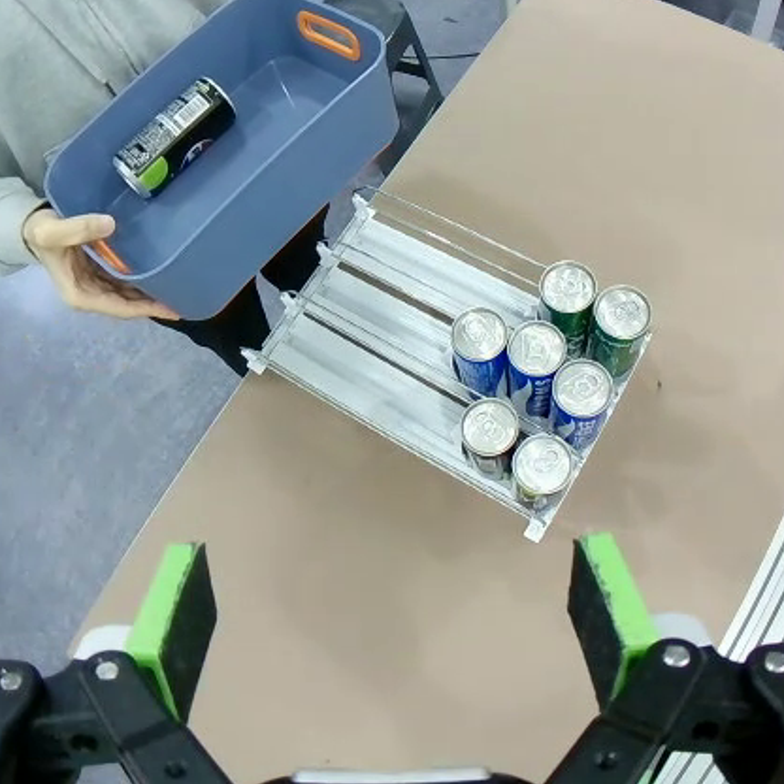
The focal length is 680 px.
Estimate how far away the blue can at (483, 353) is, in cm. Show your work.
True size ≈ 4.6 cm
Edge pixels: (453, 353), (506, 353)
Size in pixels = 506 - 453 = 53 px
Distance = focal length * true size / size in pixels = 680 * 4.6 / 53 = 59.0 cm
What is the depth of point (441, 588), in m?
0.648
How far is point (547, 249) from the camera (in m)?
0.764
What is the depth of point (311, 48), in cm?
60.3
